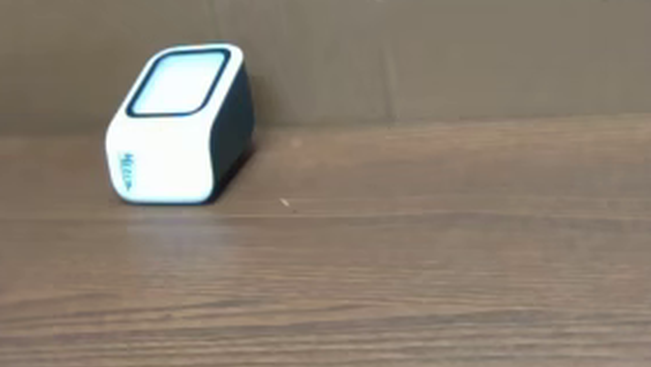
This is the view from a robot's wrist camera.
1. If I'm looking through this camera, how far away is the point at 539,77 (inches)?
Depth: 23.7 in.
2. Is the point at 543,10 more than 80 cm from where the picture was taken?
Nope.
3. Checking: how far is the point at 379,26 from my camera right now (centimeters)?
The camera is 62.2 cm from the point at 379,26.
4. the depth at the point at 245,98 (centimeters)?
61.8 cm.
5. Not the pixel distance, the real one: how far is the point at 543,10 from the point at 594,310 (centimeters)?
Looks like 27.4 cm.
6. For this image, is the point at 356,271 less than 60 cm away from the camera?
Yep.
